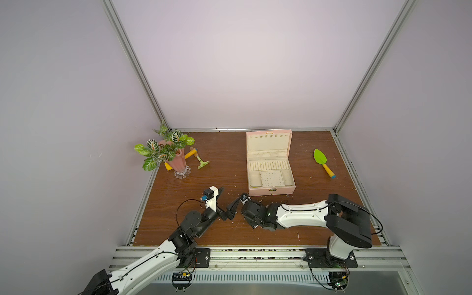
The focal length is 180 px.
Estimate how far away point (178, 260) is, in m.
0.62
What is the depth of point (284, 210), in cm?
58.6
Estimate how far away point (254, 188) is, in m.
0.86
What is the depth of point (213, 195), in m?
0.66
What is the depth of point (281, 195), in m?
0.92
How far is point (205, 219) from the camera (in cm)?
66.5
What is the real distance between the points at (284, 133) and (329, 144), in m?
0.45
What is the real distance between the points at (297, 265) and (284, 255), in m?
0.06
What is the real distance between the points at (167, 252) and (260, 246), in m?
0.40
